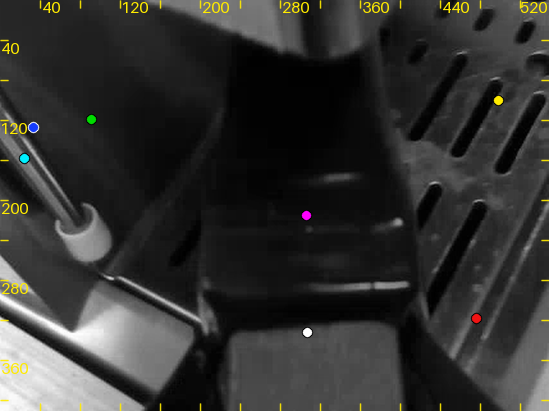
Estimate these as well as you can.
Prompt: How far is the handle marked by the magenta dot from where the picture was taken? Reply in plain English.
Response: Close to 9.0 centimeters.

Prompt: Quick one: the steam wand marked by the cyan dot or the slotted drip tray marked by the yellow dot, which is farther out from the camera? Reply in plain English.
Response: The slotted drip tray is the farther one.

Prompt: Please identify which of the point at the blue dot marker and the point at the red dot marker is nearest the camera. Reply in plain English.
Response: Going with the point at the blue dot marker.

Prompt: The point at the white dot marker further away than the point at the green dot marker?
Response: No

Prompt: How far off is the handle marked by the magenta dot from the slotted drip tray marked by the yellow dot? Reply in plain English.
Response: Close to 20.0 centimeters.

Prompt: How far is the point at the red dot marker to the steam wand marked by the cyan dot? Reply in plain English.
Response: My estimate is 13.6 centimeters.

